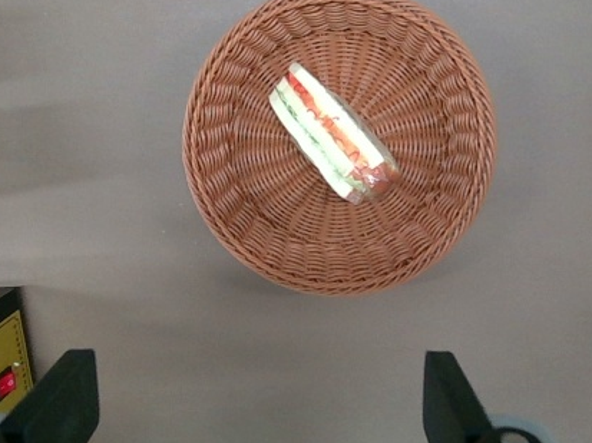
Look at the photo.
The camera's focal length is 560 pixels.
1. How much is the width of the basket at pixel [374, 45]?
11.4 inches
